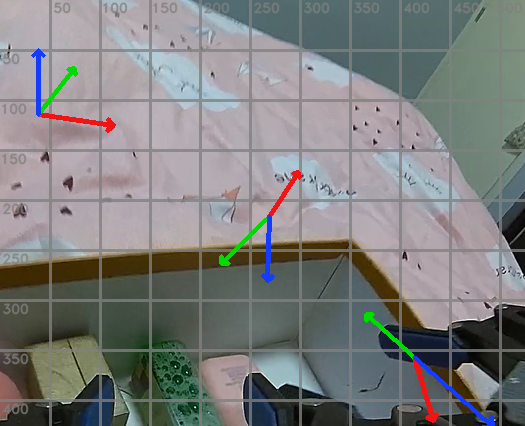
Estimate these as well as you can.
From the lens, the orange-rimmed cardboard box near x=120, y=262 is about 9 in away.
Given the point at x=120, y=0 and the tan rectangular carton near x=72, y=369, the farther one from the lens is the point at x=120, y=0.
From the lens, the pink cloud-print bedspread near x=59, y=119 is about 17 in away.
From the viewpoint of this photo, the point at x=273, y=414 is 4 in away.
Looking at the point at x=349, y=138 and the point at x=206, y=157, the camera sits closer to the point at x=206, y=157.
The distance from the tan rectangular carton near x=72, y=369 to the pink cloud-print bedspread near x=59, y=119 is 12 in.
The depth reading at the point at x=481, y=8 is 88 in.
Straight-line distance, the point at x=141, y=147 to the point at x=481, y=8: 101 in.
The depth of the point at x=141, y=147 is 18 in.
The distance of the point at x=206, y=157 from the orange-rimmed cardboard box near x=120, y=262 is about 12 in.
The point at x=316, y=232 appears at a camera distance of 21 in.
